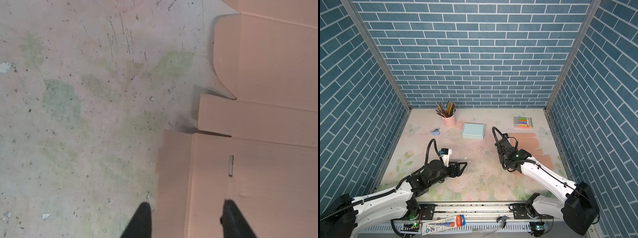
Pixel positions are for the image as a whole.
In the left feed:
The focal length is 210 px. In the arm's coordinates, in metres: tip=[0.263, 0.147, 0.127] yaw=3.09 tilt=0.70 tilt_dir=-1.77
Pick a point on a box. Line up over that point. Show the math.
Box: at (292, 181)
Going straight down, the gripper lands at: (168, 174)
Gap right in the picture ≈ 0.137 m
Gap up in the picture ≈ -0.010 m
Picture right, in the arm's axes = (cos(yaw), sin(yaw)) = (cos(3.09), sin(3.09)) = (-0.999, 0.052)
Picture up, in the arm's axes = (-sin(yaw), cos(yaw)) = (-0.052, -0.999)
Move = gap right * picture right + gap up * picture up = 0.137 * (-0.999, 0.052) + (-0.010) * (-0.052, -0.999) = (-0.136, 0.017) m
Target = tip + move = (0.263, 0.147) + (-0.136, 0.017) = (0.127, 0.164) m
Distance to move = sqrt((-0.136)^2 + 0.017^2) = 0.137 m
Lined up before the move (within 0.02 m)? 0.137 >= 0.02, so no
